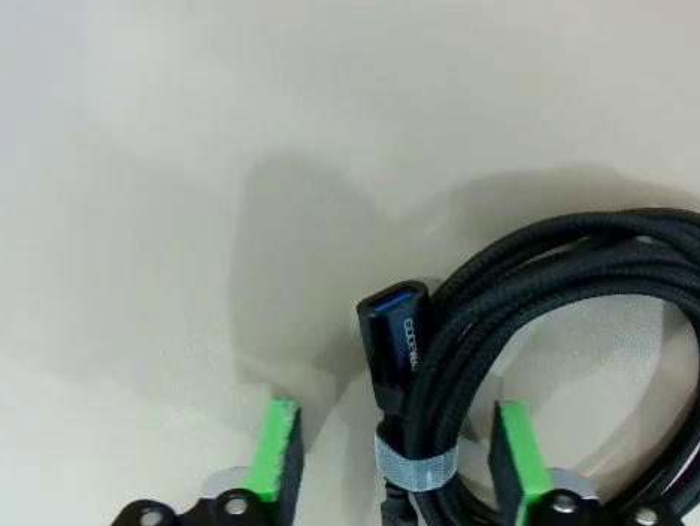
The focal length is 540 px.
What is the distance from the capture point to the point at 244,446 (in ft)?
0.509

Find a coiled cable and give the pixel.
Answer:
(599, 362)

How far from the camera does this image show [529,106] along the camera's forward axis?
0.126 meters

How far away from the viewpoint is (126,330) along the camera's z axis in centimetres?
14.4

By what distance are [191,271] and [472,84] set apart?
0.085 metres

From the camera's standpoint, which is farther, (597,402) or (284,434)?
(597,402)

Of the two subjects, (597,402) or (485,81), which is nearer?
(485,81)

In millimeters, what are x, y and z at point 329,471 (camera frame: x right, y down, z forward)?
(-7, 63, 158)

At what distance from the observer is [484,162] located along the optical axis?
0.427 ft

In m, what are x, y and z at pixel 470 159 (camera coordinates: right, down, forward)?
(0.029, -0.026, 0.130)

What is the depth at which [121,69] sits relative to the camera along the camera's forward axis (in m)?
0.123

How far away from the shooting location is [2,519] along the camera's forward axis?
0.170m

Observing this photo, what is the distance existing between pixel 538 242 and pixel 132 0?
117 mm

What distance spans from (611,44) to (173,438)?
0.166m

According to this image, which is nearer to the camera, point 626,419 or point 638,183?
point 638,183

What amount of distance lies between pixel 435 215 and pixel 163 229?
6.9 cm

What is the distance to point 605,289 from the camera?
0.123 metres

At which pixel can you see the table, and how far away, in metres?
(123, 153), 0.129 metres

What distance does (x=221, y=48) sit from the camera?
0.122 m
